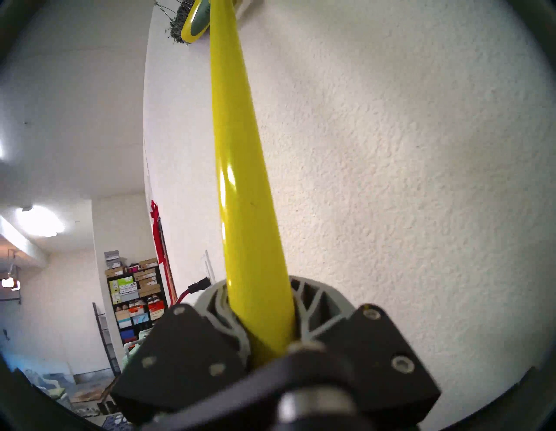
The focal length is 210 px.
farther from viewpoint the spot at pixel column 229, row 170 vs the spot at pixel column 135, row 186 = the spot at pixel column 135, row 186
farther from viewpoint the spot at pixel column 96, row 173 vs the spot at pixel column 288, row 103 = the spot at pixel column 96, row 173
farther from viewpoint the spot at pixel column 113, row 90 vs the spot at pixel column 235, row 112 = the spot at pixel column 113, row 90
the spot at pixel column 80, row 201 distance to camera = 3.00 meters
